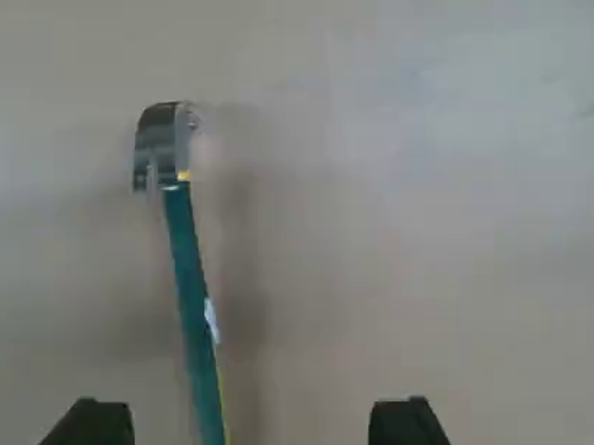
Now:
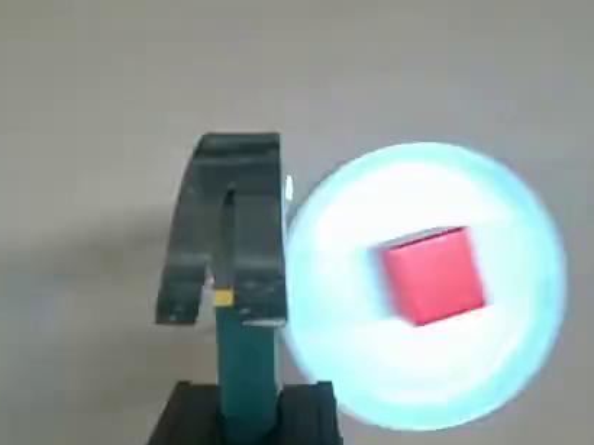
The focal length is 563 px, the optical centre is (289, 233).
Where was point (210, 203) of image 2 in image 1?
moved
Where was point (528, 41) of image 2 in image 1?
out of view
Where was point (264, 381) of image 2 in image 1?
moved
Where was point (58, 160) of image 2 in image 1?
out of view
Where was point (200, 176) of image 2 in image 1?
moved
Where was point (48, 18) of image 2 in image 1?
out of view
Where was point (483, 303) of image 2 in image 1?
out of view
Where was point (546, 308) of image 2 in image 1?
out of view
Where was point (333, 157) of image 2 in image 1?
out of view
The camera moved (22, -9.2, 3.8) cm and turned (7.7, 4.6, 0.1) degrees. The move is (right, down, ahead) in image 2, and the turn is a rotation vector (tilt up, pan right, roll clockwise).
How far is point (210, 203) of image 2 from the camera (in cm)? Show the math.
Same point in image 1: it moved, so can't triangulate
Depth by eye ≈ 12.1 cm
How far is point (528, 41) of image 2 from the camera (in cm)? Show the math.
Same point in image 1: out of view, so can't triangulate
Depth by eye ≈ 38.0 cm
